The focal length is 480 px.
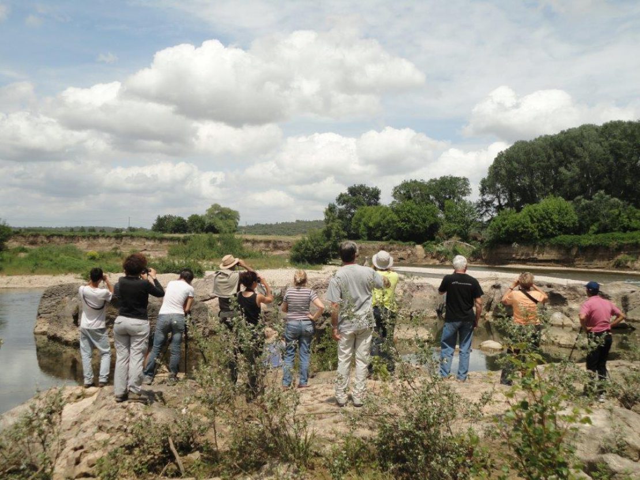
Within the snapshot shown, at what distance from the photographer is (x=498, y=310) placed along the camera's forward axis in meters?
19.9

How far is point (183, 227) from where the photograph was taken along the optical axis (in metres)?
71.8

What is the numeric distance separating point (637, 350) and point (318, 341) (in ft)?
20.7

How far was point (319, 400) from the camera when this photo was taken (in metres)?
6.46

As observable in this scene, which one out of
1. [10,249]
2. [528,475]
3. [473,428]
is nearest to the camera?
[528,475]

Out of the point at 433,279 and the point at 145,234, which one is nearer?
the point at 433,279

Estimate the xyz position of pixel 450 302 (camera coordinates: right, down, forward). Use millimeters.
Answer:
(1996, 956, 7312)

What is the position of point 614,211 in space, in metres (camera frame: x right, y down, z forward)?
(29.19, -2.80, 47.25)

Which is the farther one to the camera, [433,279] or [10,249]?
[10,249]

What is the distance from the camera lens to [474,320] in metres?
7.27

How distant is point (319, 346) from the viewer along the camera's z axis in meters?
9.89

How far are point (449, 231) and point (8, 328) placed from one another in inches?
2218

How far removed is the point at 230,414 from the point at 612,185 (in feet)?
188

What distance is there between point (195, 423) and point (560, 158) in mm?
59546

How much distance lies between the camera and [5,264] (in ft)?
110

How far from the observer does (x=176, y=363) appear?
7.69 m

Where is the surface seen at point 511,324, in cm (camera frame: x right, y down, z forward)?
(187, 82, 464)

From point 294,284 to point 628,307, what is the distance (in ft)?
55.0

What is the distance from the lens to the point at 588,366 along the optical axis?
682 centimetres

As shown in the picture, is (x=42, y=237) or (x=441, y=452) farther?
(x=42, y=237)

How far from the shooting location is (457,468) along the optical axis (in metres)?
4.11

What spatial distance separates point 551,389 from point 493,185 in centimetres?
6373

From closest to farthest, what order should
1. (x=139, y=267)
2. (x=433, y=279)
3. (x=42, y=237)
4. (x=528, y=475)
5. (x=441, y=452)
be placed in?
(x=528, y=475)
(x=441, y=452)
(x=139, y=267)
(x=433, y=279)
(x=42, y=237)
